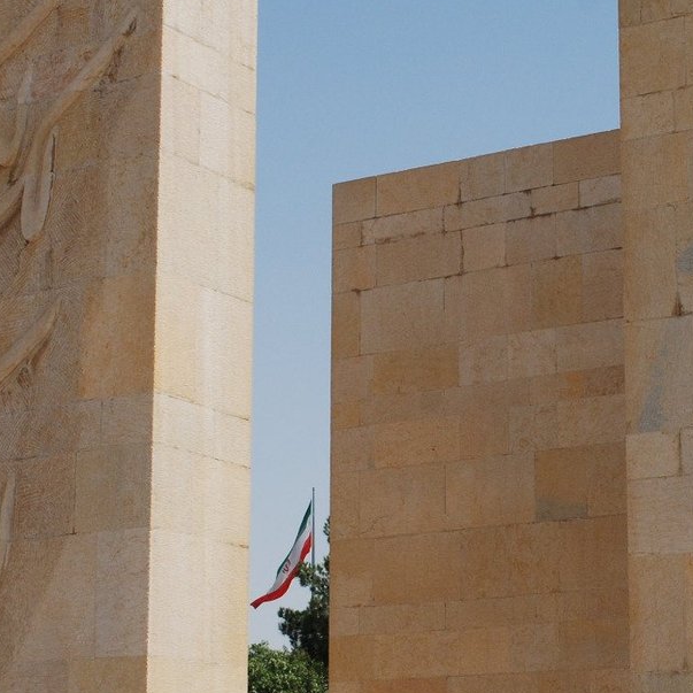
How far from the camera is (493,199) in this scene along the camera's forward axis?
15828 mm

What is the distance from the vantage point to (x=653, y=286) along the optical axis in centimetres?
1004

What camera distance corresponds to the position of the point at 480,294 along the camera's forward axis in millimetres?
15686

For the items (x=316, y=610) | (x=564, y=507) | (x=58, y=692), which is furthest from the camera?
(x=316, y=610)

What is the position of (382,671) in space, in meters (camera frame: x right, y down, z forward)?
(0.28, 2.59, 15.31)

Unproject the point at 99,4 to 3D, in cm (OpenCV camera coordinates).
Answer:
(-119, -165, 940)

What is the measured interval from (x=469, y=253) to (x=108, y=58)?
688cm

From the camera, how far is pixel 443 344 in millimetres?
15740

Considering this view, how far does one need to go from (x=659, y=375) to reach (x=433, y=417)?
19.0 ft

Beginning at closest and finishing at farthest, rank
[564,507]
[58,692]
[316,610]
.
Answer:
[58,692], [564,507], [316,610]

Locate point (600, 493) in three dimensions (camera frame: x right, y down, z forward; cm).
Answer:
(194, 113, 1473)

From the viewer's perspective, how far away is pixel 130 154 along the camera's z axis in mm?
9105

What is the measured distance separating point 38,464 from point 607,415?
676 centimetres

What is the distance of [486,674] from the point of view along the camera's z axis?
14.9 meters

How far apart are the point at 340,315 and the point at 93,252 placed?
24.1 ft

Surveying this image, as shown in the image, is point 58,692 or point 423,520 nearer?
point 58,692

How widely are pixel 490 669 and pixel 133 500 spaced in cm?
678

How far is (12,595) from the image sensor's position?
353 inches

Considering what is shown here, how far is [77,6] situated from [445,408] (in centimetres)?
679

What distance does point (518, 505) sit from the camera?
15052 millimetres

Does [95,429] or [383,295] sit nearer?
[95,429]

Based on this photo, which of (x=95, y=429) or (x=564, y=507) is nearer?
(x=95, y=429)

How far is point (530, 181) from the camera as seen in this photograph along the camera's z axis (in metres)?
15.7
